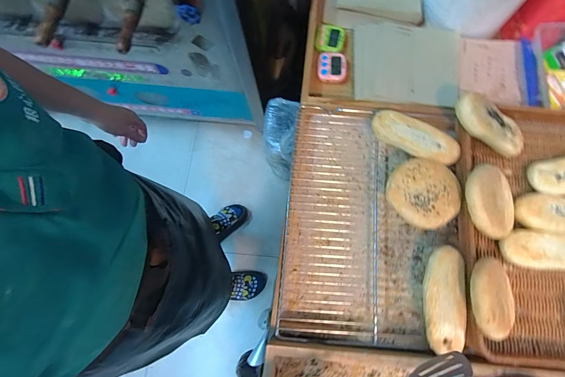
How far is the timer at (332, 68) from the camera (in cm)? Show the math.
Opposite edges: (332, 52), (332, 83)
Actual size ≈ 6.4 cm
Size in pixels = 83 - 52 = 31 px
Focal length ≈ 310 px
Depth = focal length * actual size / size in pixels = 310 * 6.4 / 31 = 64.0 cm
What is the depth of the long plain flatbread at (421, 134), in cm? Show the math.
Opposite edges: (372, 117), (458, 159)
Actual size ≈ 16.5 cm
Size in pixels = sqrt((458 - 372)^2 + (159 - 117)^2) = 96 px
Depth = focal length * actual size / size in pixels = 310 * 16.5 / 96 = 53.3 cm
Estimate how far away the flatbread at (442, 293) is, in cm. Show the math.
Opposite edges: (442, 245), (446, 353)
Actual size ≈ 16.0 cm
Size in pixels = sqrt((446 - 442)^2 + (353 - 245)^2) = 108 px
Depth = focal length * actual size / size in pixels = 310 * 16.0 / 108 = 45.9 cm
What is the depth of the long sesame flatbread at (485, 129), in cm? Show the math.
Opposite edges: (457, 101), (522, 151)
Actual size ≈ 13.6 cm
Size in pixels = sqrt((522 - 457)^2 + (151 - 101)^2) = 82 px
Depth = focal length * actual size / size in pixels = 310 * 13.6 / 82 = 51.4 cm
